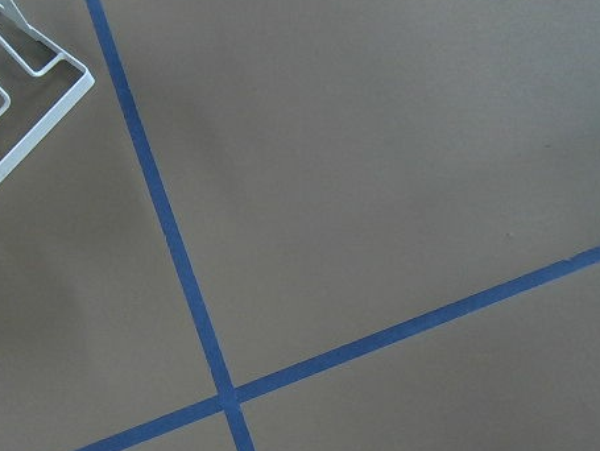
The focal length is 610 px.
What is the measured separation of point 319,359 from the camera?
37.5cm

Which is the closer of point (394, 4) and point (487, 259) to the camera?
point (487, 259)

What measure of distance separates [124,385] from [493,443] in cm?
22.6

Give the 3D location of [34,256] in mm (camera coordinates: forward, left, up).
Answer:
(398, 169, -20)

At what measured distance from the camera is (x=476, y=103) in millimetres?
429

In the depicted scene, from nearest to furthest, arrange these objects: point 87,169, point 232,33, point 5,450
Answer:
point 5,450 → point 87,169 → point 232,33

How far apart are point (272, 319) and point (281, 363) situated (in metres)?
0.028

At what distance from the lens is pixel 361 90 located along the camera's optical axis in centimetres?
43.3

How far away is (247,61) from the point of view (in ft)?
1.449

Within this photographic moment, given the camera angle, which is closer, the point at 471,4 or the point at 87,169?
the point at 87,169

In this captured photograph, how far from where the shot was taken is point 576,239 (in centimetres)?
39.7

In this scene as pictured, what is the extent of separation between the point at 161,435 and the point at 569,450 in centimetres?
24.4

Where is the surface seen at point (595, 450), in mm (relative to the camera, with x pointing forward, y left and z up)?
(355, -177, -135)

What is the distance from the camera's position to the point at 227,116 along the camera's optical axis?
428 millimetres

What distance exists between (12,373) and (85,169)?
0.452ft

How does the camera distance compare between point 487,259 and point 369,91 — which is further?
point 369,91

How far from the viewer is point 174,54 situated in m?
0.444

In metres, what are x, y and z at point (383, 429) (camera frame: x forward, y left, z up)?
(0.362, -0.050, -0.122)

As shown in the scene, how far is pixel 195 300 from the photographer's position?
388 mm

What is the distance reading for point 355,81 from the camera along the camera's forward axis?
17.16 inches

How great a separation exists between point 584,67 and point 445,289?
0.640 ft

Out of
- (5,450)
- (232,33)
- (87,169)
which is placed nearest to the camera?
(5,450)

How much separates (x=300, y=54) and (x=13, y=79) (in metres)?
0.198
